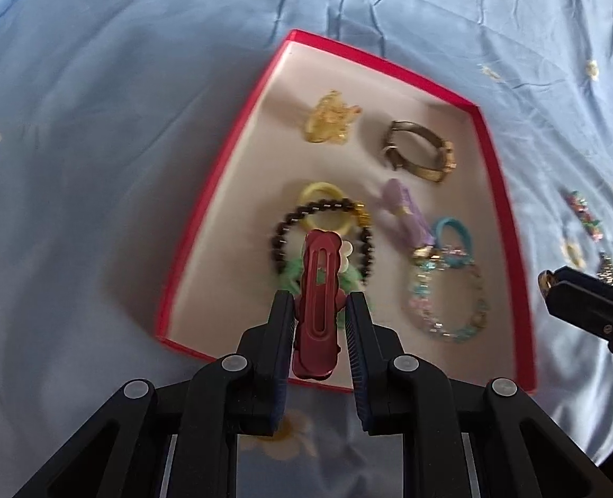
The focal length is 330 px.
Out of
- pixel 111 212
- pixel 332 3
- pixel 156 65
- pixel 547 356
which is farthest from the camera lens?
pixel 332 3

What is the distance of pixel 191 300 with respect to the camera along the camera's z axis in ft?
0.508

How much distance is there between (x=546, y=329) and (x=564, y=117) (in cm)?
46.7

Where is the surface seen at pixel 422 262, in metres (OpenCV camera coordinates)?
(0.075, 0.009, 0.203)

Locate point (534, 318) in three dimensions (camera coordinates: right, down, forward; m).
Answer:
(0.170, 0.057, 0.198)

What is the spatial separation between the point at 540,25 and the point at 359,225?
1.988ft

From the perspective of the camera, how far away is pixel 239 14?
1.079ft

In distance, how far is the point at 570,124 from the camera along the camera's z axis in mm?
415

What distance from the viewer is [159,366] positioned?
0.135m

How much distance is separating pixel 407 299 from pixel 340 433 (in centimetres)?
8.9

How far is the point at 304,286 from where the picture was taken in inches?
4.96

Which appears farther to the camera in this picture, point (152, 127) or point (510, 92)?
point (510, 92)

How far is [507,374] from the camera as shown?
0.174 meters

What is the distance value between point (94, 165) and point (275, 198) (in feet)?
0.425

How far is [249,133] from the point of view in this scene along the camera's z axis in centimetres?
21.6

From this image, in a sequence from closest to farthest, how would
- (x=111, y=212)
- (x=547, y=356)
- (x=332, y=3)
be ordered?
(x=111, y=212) → (x=547, y=356) → (x=332, y=3)

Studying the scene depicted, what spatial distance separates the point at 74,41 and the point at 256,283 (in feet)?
1.140

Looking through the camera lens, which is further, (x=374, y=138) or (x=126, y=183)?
(x=374, y=138)

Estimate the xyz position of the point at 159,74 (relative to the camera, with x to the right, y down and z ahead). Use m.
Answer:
(-0.134, -0.153, 0.241)

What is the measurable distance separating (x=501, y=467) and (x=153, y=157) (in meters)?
0.212

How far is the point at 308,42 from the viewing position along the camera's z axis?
26.6cm

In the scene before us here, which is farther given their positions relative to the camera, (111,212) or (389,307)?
(389,307)

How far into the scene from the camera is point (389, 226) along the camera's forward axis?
8.35 inches
